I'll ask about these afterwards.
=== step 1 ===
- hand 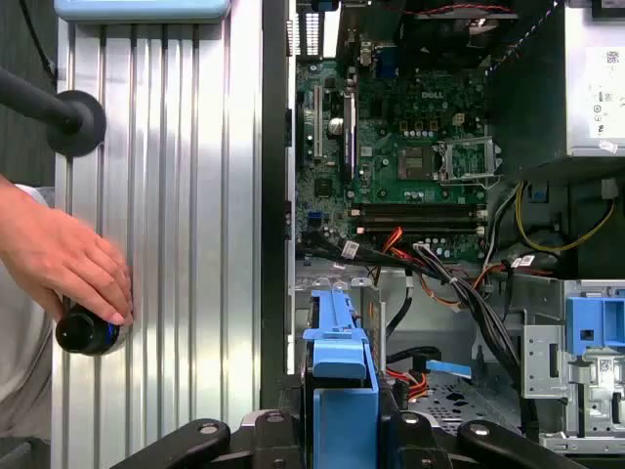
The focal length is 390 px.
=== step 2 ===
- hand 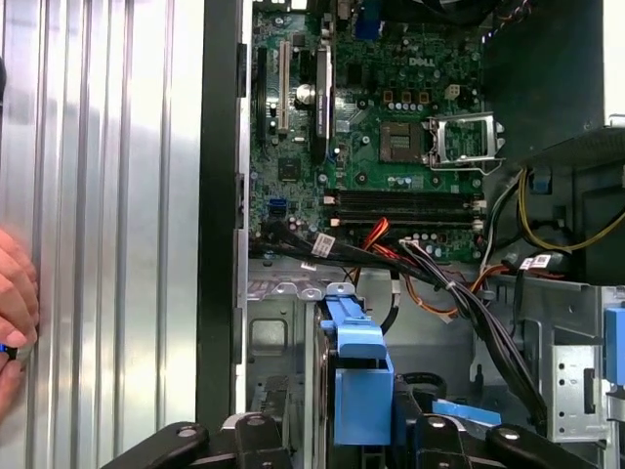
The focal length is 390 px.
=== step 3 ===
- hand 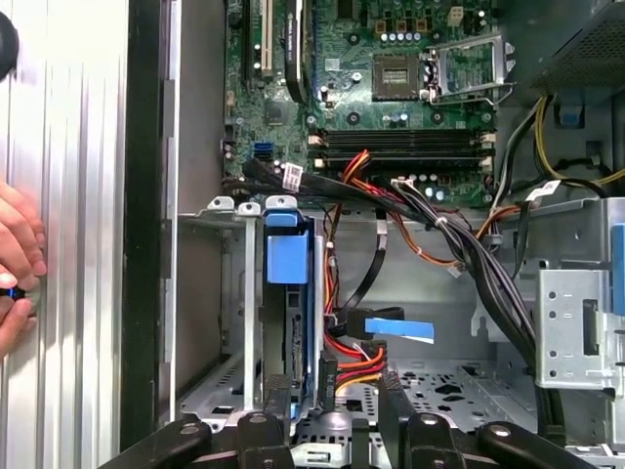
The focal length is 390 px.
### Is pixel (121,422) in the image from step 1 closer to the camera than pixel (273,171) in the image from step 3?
No.

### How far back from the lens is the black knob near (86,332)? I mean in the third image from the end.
43.0 centimeters.

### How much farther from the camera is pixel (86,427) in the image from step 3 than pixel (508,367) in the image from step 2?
10.9 centimeters.

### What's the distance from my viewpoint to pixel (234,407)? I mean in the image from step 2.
21.6 centimeters.

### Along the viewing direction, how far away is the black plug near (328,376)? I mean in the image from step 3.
18.1 centimeters.

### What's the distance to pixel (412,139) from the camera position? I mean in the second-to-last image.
38.4 centimeters.

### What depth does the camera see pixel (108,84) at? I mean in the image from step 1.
48.9 centimeters.

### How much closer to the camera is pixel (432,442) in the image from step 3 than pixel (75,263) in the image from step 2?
27.1 centimeters.

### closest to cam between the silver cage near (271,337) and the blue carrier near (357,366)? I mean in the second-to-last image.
The blue carrier.

